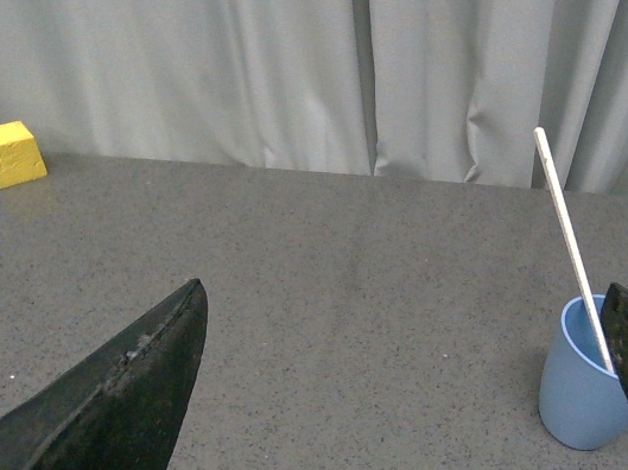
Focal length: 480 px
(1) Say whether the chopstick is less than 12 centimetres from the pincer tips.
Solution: no
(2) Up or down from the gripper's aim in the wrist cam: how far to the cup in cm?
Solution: Moving 20.1 centimetres down aligns it.
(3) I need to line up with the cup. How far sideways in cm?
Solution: Around 14.2 centimetres to the right.
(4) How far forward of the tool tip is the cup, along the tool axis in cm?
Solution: The cup is 14.0 centimetres ahead.
